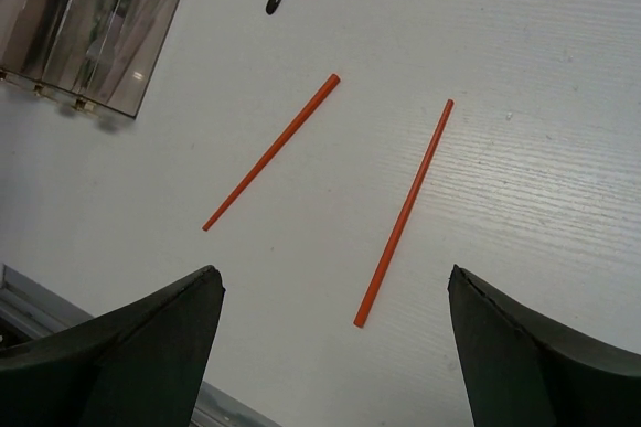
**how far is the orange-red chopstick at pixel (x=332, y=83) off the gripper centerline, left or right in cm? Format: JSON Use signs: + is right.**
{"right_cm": -1.3}

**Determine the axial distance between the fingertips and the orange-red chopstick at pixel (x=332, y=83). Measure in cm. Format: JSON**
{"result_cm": 25.1}

